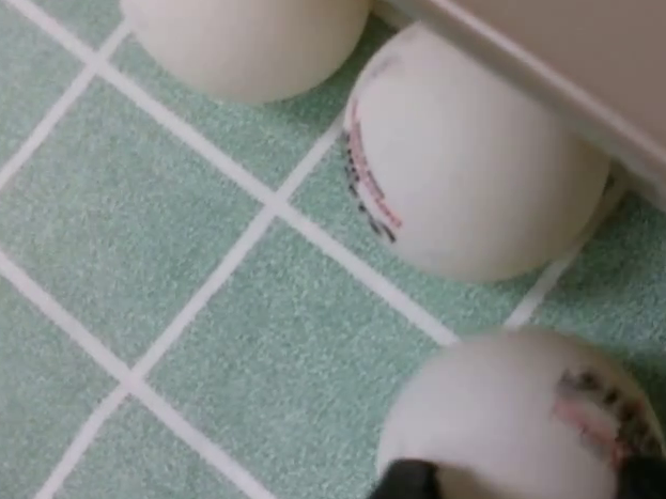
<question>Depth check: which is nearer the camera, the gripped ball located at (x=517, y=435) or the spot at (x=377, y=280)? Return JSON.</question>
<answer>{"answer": "gripped ball located at (x=517, y=435)"}</answer>
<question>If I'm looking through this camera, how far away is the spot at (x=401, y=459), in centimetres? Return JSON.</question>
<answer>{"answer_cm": 11.6}</answer>
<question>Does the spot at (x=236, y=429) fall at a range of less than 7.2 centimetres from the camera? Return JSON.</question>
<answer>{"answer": false}</answer>
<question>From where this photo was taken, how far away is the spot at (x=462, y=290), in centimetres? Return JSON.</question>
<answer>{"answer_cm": 16.1}</answer>
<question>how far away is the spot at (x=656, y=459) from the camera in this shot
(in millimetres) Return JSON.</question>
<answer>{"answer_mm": 109}</answer>
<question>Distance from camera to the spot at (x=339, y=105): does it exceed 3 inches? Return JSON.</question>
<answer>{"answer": true}</answer>
